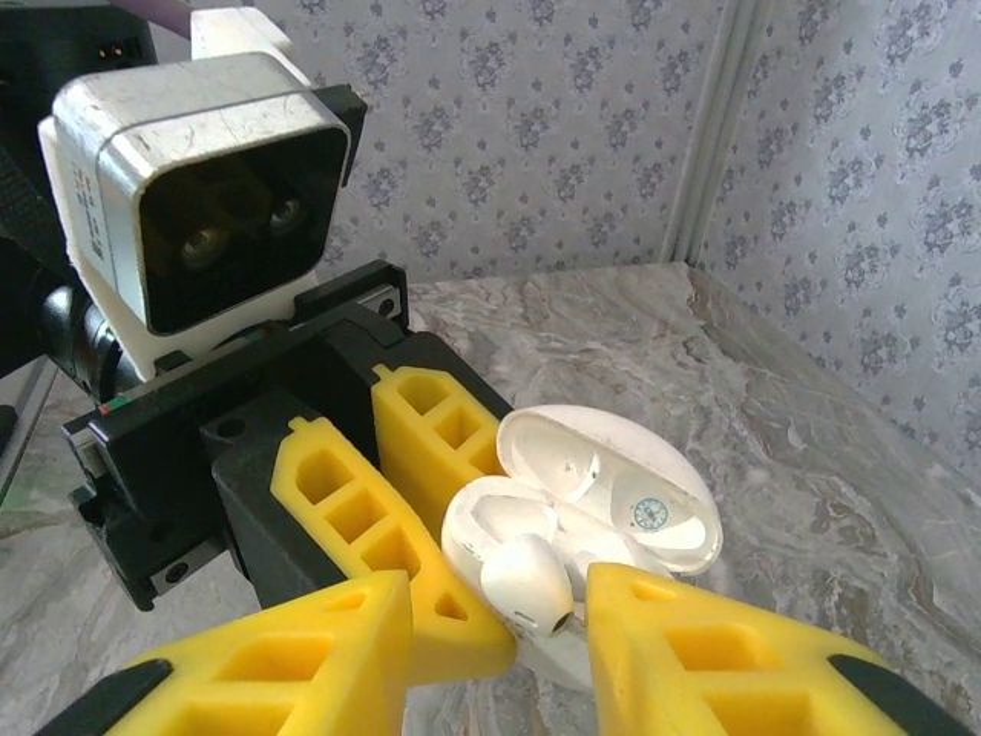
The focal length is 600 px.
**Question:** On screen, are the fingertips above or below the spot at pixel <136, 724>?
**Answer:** above

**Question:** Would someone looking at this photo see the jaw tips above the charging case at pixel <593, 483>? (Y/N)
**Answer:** N

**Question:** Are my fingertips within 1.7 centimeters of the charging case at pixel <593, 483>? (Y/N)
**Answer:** N

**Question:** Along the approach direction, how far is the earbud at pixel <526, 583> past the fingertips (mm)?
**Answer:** ~6 millimeters

